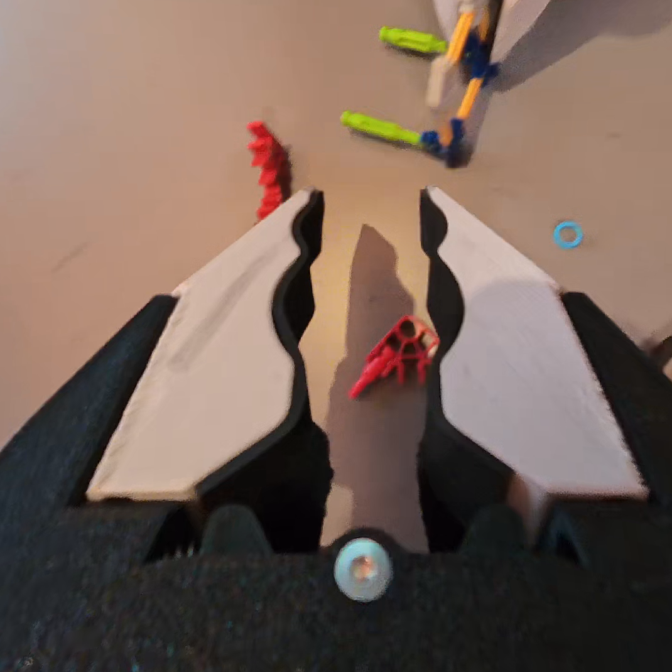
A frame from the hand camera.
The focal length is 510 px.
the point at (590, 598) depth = 5.3 cm.
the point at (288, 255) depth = 10.4 cm.
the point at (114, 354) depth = 8.6 cm.
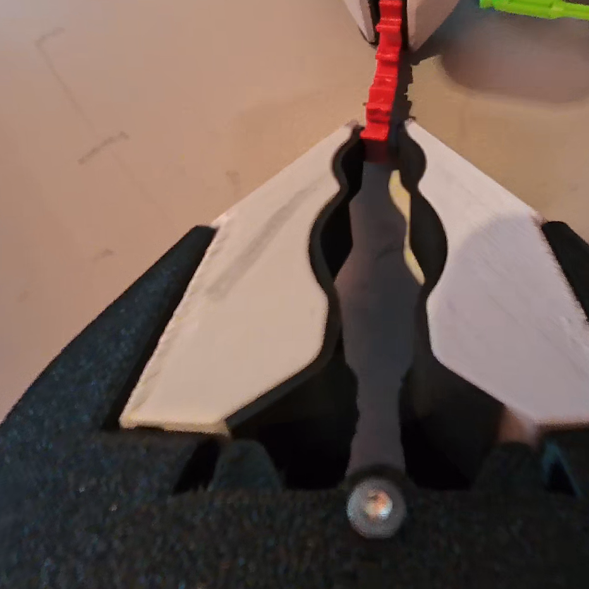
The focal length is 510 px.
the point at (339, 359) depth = 7.6 cm.
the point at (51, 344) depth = 18.5 cm.
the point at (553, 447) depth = 6.2 cm.
